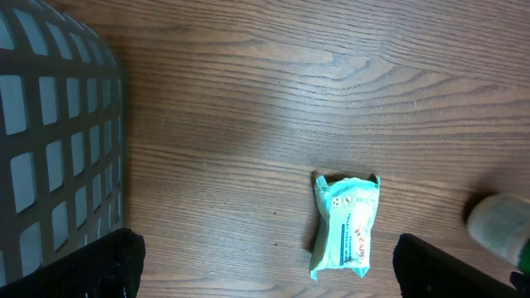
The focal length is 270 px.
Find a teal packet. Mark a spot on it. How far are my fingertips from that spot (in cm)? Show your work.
Where the fingertips would meet: pixel (263, 244), depth ≈ 9.5 cm
Teal packet: pixel (346, 197), depth ≈ 28.6 cm
Ahead = object depth - fingertip depth = 28.6 - 9.5 = 19.1 cm
Right of the fingertips ≈ 8.6 cm
Down from the fingertips ≈ 1.7 cm
Total distance = √(ahead² + right² + down²) = √(19.1² + 8.6² + 1.7²) = 21.0 cm
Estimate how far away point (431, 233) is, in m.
0.332
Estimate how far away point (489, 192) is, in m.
0.321
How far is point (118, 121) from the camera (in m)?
0.252
